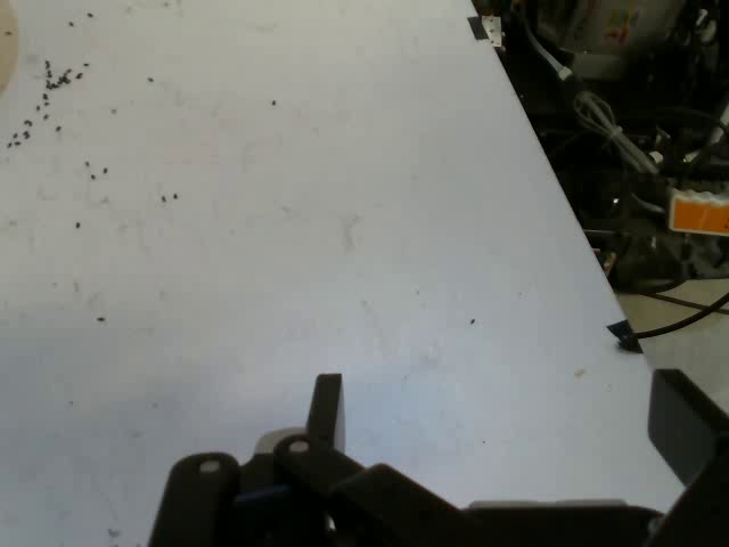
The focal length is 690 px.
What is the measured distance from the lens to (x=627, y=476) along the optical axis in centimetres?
31.0

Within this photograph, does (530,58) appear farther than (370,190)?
Yes

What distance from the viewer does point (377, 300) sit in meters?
0.340

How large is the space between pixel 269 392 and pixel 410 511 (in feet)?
0.725

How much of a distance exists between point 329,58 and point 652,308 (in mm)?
738

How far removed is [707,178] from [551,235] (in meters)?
0.595

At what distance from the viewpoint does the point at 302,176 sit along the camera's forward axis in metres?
0.366

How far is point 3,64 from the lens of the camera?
39.0 centimetres

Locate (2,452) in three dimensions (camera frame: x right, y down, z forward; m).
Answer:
(-0.159, 0.079, 0.306)

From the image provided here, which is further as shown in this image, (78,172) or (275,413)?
(78,172)

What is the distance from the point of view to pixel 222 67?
39.3cm

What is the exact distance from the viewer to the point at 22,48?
395 millimetres

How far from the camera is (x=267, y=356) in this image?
32.7 centimetres

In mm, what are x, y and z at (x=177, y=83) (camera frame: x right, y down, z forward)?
(-105, -106, 388)

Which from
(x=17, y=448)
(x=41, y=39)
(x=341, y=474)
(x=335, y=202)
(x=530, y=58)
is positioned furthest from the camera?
(x=530, y=58)

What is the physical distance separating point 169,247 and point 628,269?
2.175 feet

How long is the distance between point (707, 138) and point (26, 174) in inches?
30.07

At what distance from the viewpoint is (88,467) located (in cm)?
30.5

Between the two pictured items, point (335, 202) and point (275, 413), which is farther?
point (335, 202)

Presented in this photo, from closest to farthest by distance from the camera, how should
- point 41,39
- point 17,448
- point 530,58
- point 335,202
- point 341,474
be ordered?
point 341,474, point 17,448, point 335,202, point 41,39, point 530,58

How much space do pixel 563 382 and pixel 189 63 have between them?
0.874 feet

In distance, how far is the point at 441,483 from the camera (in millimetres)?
307

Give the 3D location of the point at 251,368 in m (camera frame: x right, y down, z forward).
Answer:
(-0.053, 0.045, 0.325)
